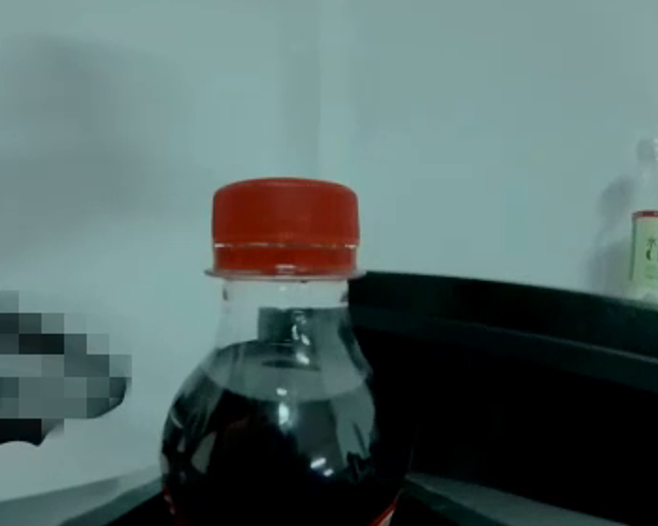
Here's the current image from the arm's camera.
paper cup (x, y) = Not in the image
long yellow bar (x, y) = Not in view
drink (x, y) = column 281, row 464
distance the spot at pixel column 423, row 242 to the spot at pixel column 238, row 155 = 39.8 cm
